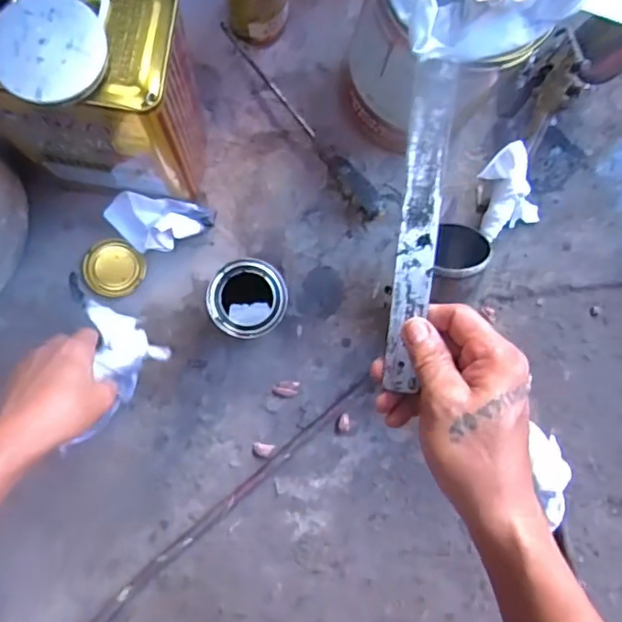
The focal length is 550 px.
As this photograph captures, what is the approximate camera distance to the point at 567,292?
66.4 centimetres

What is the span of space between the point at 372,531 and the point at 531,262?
0.372m

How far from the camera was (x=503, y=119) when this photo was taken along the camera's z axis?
672 millimetres

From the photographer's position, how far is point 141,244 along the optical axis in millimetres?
589

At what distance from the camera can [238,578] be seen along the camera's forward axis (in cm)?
61.6

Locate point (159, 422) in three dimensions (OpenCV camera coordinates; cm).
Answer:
(-17.1, 12.5, 61.6)

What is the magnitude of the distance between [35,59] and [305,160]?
333mm

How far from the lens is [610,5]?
1.520 ft

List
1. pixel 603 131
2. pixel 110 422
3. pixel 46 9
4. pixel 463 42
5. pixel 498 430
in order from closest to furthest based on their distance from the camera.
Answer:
pixel 498 430, pixel 46 9, pixel 463 42, pixel 110 422, pixel 603 131

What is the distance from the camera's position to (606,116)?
27.15 inches

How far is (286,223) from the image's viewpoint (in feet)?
2.105

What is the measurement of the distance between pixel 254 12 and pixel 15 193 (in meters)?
0.319

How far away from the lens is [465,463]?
29.9 centimetres

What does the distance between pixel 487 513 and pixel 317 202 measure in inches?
16.92

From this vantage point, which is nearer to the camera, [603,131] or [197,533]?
[197,533]

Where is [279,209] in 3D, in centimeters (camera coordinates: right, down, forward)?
(-3.7, -11.9, 64.4)

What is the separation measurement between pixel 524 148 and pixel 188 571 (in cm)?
59.8

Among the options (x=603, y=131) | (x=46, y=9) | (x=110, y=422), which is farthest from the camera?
(x=603, y=131)

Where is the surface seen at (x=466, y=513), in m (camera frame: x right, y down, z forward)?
(0.088, 0.114, 0.308)

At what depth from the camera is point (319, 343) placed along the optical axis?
629 mm

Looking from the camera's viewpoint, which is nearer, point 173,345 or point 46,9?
point 46,9

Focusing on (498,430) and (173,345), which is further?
(173,345)

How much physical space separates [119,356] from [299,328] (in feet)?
0.647
